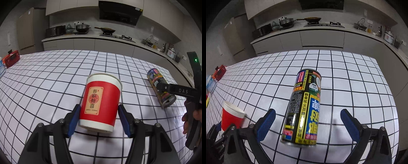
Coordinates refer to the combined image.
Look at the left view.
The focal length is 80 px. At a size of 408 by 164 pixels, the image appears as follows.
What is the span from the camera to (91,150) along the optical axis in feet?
0.304

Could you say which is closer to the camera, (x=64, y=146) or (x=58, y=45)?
(x=64, y=146)

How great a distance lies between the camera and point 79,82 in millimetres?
203

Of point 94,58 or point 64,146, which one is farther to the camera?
point 94,58

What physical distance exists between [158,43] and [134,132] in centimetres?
244.0

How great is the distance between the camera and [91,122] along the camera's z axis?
86mm

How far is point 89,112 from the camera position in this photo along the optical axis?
9.2 cm

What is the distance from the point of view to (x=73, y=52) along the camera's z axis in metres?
0.365

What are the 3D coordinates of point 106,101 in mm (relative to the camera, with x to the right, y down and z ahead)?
(10, 19, 98)

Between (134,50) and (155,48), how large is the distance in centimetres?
76.6

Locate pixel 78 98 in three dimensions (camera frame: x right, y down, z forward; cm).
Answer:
(-4.4, 2.8, 16.6)

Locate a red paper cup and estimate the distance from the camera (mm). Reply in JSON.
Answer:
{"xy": [101, 103], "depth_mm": 95}

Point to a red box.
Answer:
(11, 60)

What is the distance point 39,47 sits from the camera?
1.304 m

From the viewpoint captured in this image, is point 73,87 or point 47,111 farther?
point 73,87

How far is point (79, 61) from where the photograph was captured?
288 millimetres

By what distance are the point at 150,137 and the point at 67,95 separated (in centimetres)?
17.4

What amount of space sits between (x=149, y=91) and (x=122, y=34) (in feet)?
6.197

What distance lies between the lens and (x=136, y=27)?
1.293 meters

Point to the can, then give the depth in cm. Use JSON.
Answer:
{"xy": [156, 77], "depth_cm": 18.5}
